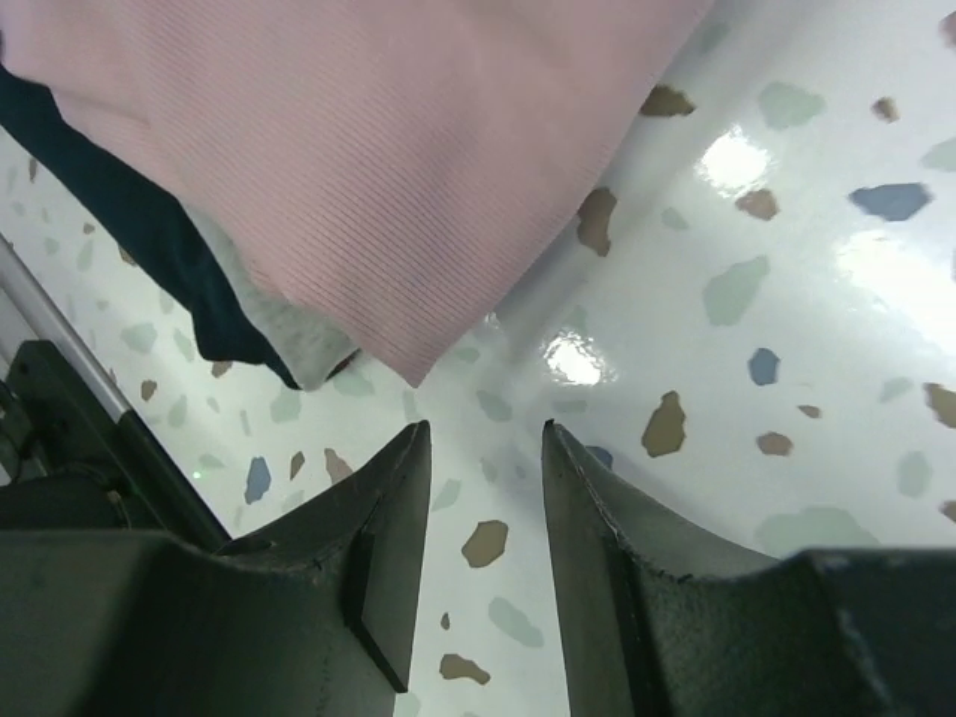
Prompt: How far to the side of the end effector does the pink cloth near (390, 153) lie?
Response: 0.020 metres to the left

